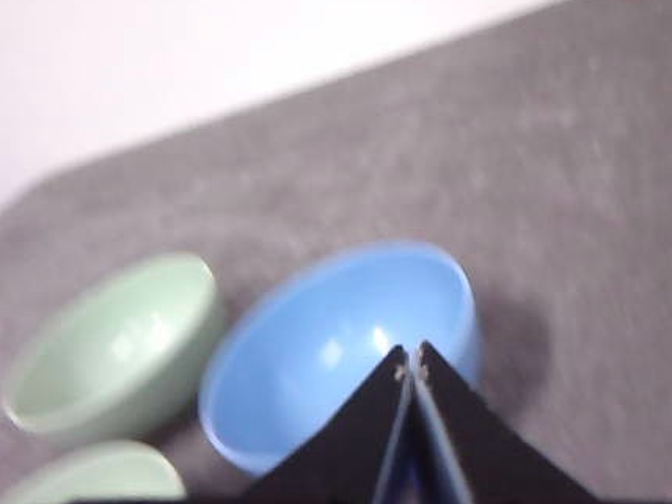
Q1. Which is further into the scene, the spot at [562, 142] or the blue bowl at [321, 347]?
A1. The spot at [562, 142]

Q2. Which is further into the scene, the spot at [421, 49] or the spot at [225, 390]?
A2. The spot at [421, 49]

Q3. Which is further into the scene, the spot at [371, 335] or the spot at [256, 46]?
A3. The spot at [256, 46]

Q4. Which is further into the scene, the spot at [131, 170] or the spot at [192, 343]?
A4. The spot at [131, 170]

